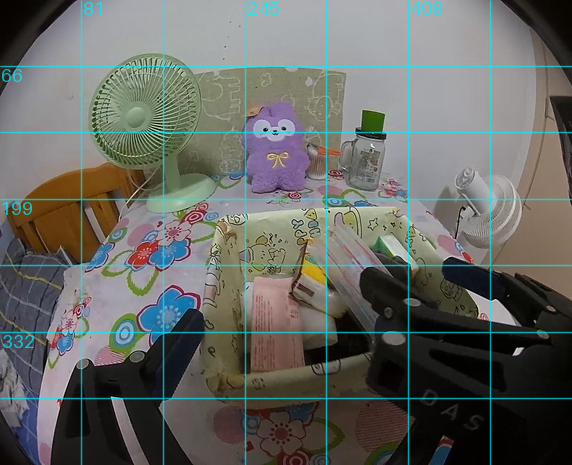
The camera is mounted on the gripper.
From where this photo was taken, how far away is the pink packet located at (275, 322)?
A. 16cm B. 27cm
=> A
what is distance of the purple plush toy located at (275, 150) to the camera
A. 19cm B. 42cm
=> B
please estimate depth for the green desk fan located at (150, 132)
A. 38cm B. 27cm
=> B
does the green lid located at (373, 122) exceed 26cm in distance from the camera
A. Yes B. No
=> A
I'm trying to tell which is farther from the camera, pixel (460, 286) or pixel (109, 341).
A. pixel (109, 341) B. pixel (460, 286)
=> A
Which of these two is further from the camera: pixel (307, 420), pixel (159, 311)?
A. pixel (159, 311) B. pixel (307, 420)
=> A
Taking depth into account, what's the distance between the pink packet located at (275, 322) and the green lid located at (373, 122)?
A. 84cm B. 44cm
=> B
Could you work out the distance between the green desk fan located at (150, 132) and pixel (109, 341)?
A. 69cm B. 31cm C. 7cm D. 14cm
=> B
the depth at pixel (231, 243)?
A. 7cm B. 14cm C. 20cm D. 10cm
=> C
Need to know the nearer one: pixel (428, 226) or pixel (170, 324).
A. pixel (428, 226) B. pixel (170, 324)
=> B
